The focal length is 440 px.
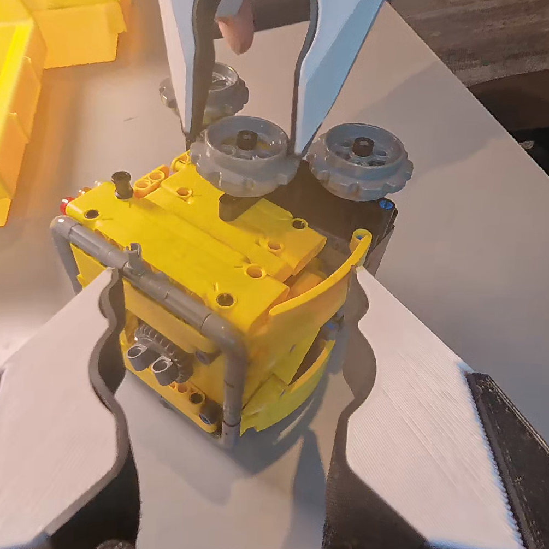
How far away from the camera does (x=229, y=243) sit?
0.526ft

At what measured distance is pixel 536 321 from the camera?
9.74 inches

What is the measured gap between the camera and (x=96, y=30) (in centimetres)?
41.1

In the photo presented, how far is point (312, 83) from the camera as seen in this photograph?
14.8 centimetres

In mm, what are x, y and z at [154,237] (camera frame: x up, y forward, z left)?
(12, 156, 44)

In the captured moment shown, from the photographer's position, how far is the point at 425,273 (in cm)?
26.9

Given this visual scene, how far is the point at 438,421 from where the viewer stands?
8.1 centimetres

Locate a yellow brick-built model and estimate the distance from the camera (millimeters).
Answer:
(187, 246), 155 millimeters

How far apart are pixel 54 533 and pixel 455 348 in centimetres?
21.8

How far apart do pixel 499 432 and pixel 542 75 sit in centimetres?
56.1

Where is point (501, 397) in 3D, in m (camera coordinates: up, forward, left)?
(-0.025, 0.088, -0.044)

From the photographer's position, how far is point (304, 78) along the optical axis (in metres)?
0.147

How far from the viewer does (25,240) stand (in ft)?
0.939

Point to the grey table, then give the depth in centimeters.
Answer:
[483, 303], 25.5 centimeters
